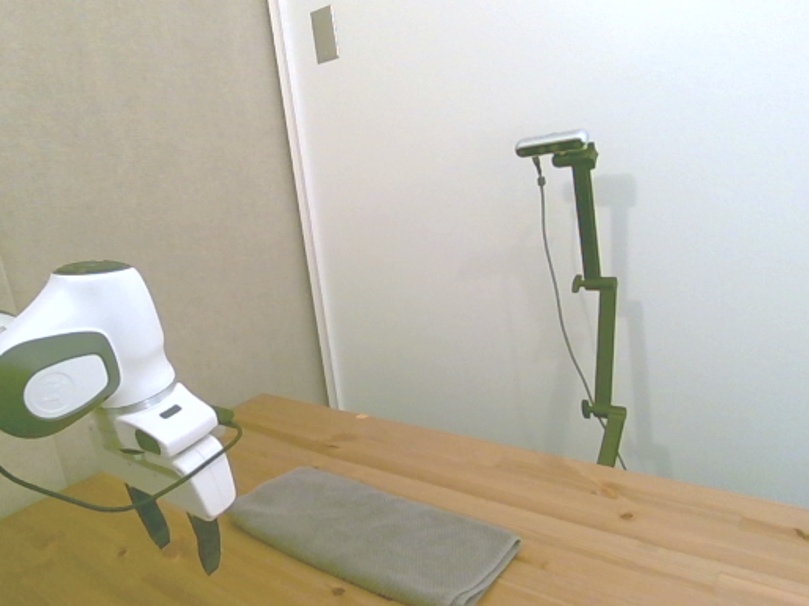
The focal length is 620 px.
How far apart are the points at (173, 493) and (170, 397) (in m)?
0.099
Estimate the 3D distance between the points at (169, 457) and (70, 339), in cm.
14.0
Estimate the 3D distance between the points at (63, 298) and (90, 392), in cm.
8.6
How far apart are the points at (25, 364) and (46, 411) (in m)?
0.042
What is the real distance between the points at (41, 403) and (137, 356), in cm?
9.7
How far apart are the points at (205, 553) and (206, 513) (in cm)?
8.4
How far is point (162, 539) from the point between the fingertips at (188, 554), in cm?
4.1
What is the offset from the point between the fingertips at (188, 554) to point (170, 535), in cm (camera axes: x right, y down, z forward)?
-2.8, -1.2, 2.8
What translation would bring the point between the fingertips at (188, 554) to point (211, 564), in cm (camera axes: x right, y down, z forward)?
3.5, -0.3, -3.5
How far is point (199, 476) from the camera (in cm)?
58.5
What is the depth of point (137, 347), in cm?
57.9
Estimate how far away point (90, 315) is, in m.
0.548
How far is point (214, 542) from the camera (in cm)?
66.6
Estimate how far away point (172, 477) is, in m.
0.617
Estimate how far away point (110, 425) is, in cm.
59.9
